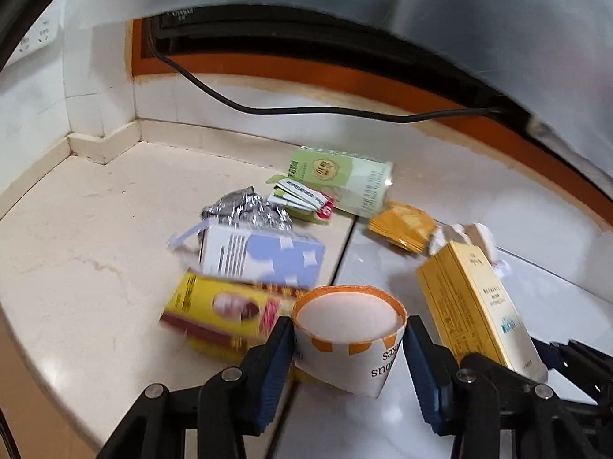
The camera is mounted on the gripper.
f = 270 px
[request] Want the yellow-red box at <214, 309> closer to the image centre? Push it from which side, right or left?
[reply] left
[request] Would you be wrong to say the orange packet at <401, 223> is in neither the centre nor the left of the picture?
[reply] no
